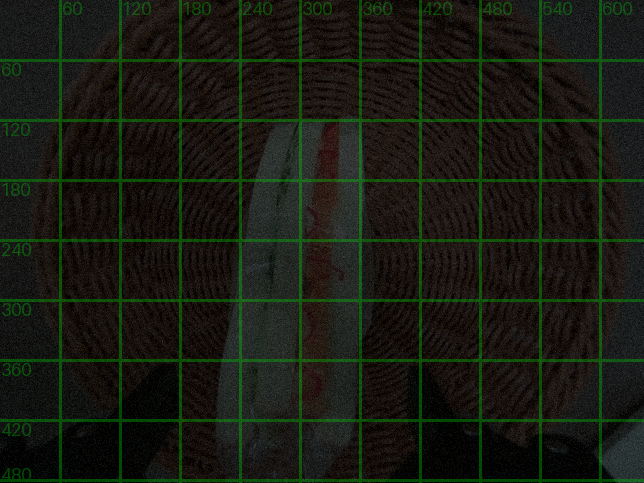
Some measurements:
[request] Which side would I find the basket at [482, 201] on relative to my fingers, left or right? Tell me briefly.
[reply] Should be right.
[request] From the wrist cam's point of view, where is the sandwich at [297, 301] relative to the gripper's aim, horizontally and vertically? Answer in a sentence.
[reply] Shift 0.2cm to the right and 3.4cm up.
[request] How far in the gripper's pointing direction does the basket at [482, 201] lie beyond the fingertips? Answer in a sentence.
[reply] It's 7.0cm.
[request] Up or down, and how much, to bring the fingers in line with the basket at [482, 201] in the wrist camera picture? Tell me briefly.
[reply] Looks like 6.8cm up.
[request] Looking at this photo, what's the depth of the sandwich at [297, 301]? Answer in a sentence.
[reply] It's 14.6cm away.
